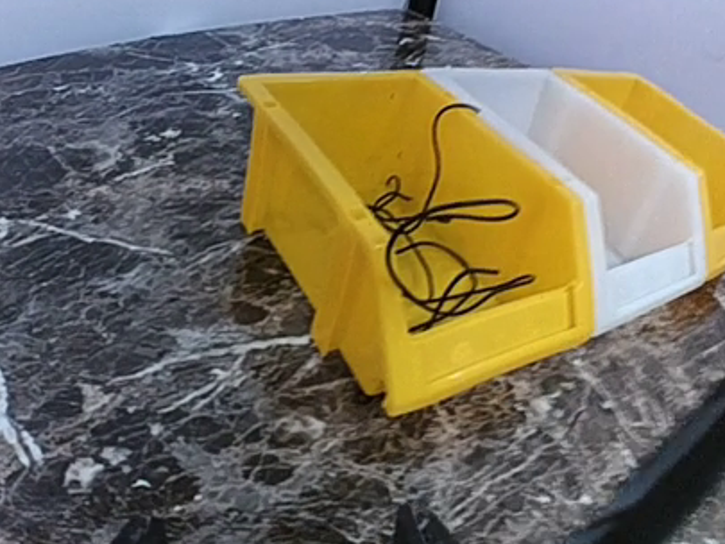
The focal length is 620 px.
distance from the surface at (x=503, y=222) to the surface at (x=722, y=534) is roughly 19.3cm
Looking through the camera, the surface at (x=697, y=514) is about 24.7cm away.
The distance from the surface at (x=518, y=448) to the surface at (x=591, y=285) is 8.3cm.
From the camera's viewpoint, the farther of the surface at (x=503, y=222) and the surface at (x=335, y=425) is the surface at (x=503, y=222).
Seen from the camera, the surface at (x=518, y=448) lies at a depth of 26.0cm.
